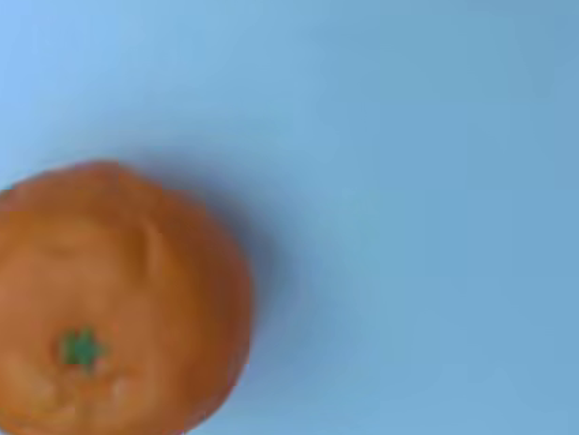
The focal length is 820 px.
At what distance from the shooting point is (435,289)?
0.229 meters

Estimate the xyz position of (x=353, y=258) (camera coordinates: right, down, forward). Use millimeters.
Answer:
(18, 11, 228)

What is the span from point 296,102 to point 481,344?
0.085m

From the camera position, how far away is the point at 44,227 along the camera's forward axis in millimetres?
177

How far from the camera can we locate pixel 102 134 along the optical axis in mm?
227

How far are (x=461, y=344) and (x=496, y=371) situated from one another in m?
0.013

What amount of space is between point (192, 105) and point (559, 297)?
0.114 m

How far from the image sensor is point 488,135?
220mm

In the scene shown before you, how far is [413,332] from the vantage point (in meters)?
0.232

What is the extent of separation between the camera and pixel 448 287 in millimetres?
229

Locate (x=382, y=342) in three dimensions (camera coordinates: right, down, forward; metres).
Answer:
(0.026, 0.036, 0.233)

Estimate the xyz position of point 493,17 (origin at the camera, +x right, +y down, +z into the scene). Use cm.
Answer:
(5.2, -5.1, 21.4)

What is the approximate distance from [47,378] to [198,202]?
0.072 m

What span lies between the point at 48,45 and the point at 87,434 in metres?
0.106

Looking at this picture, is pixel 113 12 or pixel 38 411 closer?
pixel 38 411

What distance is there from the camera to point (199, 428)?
0.242 meters

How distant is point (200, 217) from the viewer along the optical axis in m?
0.200

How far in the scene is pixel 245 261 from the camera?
0.209 m

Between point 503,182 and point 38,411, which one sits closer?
point 38,411

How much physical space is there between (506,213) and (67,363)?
12.2 cm
